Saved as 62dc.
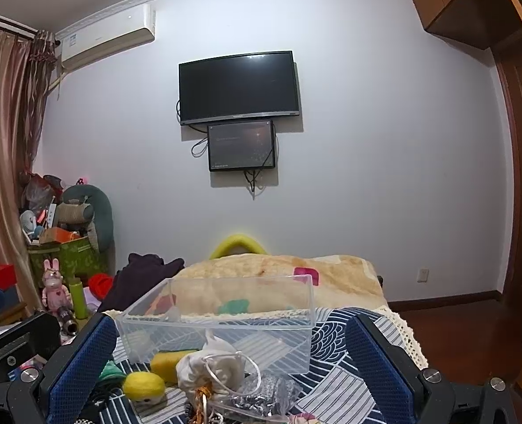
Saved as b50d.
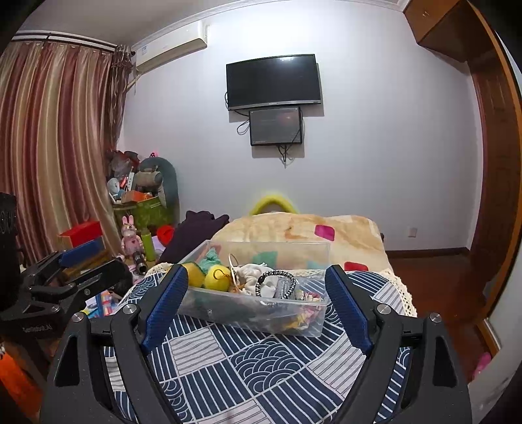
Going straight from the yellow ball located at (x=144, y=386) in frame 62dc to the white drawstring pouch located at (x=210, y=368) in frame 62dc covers 0.087 meters.
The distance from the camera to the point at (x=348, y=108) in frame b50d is 1.262 meters.
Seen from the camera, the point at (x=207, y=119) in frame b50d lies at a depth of 1.564 meters.
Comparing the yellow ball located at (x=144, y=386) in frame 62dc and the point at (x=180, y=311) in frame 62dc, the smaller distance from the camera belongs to the yellow ball located at (x=144, y=386) in frame 62dc.
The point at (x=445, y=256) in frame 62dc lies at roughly 1.617 meters from the camera.
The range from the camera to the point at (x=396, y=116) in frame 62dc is 1.549 meters.
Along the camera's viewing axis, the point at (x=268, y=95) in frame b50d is 1.328 meters out.
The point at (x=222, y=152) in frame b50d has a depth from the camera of 1.630 meters.
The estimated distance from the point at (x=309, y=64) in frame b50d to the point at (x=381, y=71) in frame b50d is 0.619 meters.
